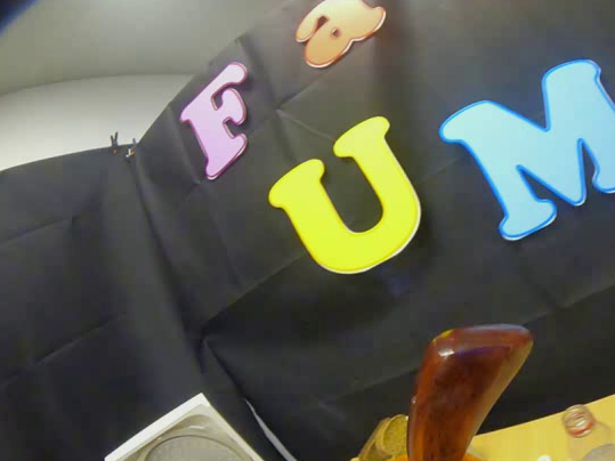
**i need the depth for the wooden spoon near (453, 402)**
0.077 m.

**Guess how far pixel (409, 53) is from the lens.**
0.706 m.

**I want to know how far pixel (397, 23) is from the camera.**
0.717 m.

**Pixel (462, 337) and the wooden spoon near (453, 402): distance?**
0.020 m.

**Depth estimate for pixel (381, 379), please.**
0.789 m.

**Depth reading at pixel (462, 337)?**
0.078 m.

